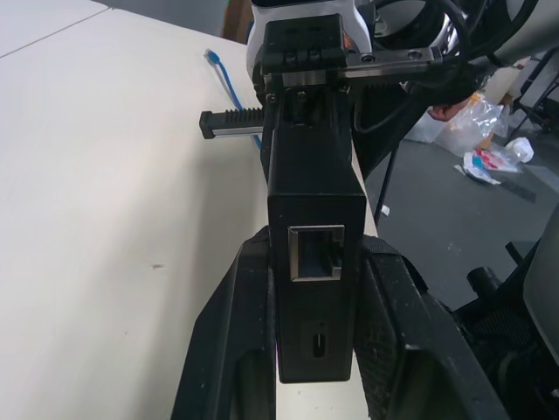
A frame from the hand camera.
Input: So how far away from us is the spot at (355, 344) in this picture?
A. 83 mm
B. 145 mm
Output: A
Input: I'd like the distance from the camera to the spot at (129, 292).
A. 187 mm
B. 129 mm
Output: A
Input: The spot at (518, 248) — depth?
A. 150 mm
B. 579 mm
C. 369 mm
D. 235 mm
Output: B
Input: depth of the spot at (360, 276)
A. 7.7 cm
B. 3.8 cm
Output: A
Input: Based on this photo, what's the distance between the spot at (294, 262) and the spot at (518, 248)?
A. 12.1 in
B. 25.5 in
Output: B
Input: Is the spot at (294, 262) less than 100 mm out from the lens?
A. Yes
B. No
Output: A
